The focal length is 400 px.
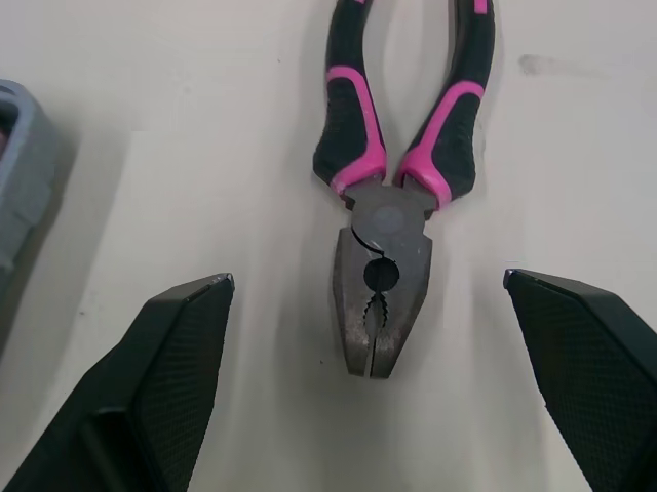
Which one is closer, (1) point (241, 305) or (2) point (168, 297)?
(2) point (168, 297)

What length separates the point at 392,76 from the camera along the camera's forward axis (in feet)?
0.516

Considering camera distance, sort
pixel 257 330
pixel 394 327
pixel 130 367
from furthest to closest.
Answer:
pixel 257 330 → pixel 394 327 → pixel 130 367

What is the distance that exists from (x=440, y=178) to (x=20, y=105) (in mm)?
130

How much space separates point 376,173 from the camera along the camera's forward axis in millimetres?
124

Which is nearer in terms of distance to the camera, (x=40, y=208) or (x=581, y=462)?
(x=581, y=462)

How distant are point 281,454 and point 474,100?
0.124m

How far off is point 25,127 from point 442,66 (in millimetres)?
145

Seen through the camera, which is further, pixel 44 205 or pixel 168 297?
pixel 44 205

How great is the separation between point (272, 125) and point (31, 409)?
118mm

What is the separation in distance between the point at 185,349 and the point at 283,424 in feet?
0.187

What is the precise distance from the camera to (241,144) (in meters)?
0.150

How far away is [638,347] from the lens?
62 millimetres

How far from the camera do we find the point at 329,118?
5.19 inches

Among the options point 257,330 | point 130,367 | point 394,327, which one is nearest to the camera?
point 130,367

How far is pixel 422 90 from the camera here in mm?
154

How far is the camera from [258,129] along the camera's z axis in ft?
0.501

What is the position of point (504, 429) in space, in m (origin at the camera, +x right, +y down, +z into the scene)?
(0.048, 0.051, 0.112)

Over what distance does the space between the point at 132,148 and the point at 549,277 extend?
139mm

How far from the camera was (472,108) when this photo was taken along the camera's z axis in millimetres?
130

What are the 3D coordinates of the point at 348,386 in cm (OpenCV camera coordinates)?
(0.5, 4.1, 11.9)

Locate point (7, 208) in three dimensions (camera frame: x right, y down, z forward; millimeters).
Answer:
(-90, -11, 110)

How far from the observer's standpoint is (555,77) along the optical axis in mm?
156
